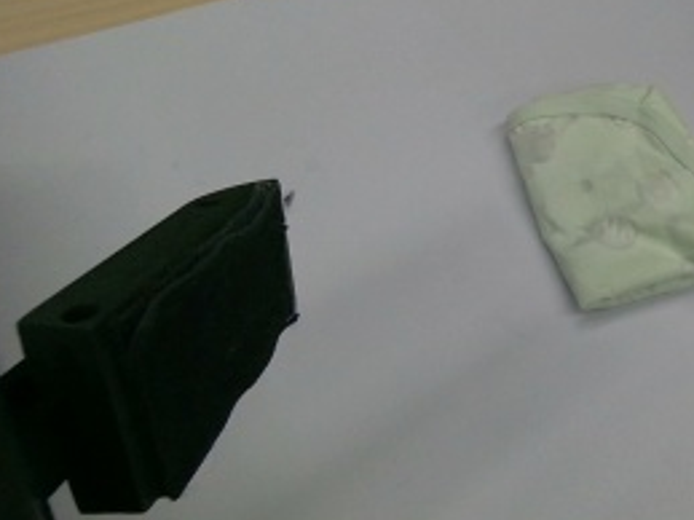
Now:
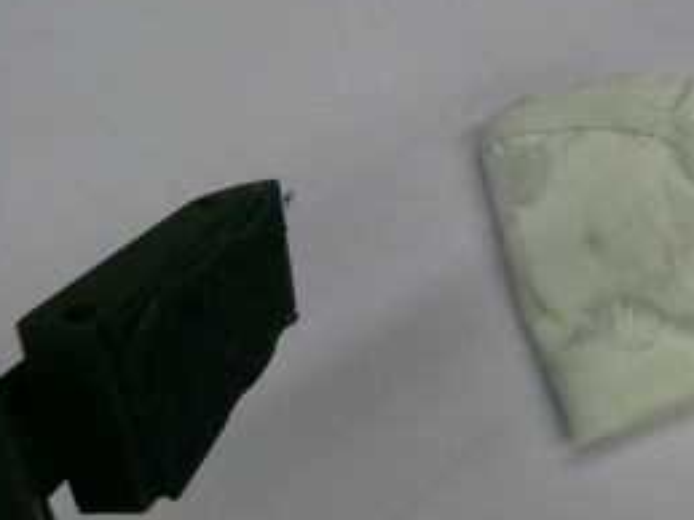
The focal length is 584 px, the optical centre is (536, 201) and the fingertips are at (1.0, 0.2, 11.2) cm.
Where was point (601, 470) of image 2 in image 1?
[600, 332]
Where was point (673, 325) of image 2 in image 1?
[645, 235]
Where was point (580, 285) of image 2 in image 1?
[579, 212]
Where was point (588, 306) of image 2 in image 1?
[585, 225]
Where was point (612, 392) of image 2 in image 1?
[604, 274]
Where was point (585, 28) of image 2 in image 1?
[577, 59]
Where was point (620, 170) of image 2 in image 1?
[604, 140]
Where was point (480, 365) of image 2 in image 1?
[513, 263]
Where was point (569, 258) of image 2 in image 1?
[571, 196]
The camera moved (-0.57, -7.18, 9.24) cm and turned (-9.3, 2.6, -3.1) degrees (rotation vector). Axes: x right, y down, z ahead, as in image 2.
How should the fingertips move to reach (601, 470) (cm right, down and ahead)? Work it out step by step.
Match in image 1: (600, 332)
Lens distortion: small
With the camera's turn undone = (600, 332) rotated by (9.3, -2.6, 3.1) degrees = (568, 237)
Disparity in y = 237 − 470 = -233 px
Pixels from centre = 237 − 201 = 36 px
Depth = (focal length × move down − pixels from centre × move ahead) / disparity = (584 × (-7.18) − 36 × 9.24) / (-233) = (-4193.12 − 332.64) / (-233) = -4525.76 / (-233) = 19.4 cm
Right of the camera = (x − centre x) × depth / focal length = (601 − 536) × 19.4 / 584 = 2.2 cm
Down from the camera = (y − centre y) × depth / focal length = (470 − 201) × 19.4 / 584 = 8.9 cm
From the fingertips = (right, down, depth) − fingertips = (2.2, 8.9, 19.4) − (1.0, 0.2, 11.2) = (1.2, 8.7, 8.2) cm
Would closing now pinch that exact spot? no
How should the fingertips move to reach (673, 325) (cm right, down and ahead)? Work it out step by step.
Match in image 1: (645, 235)
Lens distortion: small
With the camera's turn undone = (645, 235) rotated by (9.3, -2.6, 3.1) degrees = (619, 145)
Disparity in y = 145 − 325 = -180 px
Pixels from centre = 145 − 201 = -56 px
Depth = (focal length × move down − pixels from centre × move ahead) / disparity = (584 × (-7.18) − (-56) × 9.24) / (-180) = (-4193.12 − (-517.44)) / (-180) = -3675.68 / (-180) = 20.4 cm
Right of the camera = (x − centre x) × depth / focal length = (673 − 536) × 20.4 / 584 = 4.8 cm
Down from the camera = (y − centre y) × depth / focal length = (325 − 201) × 20.4 / 584 = 4.3 cm
From the fingertips = (right, down, depth) − fingertips = (4.8, 4.3, 20.4) − (1.0, 0.2, 11.2) = (3.8, 4.1, 9.2) cm
Would closing now pinch that exact spot? no
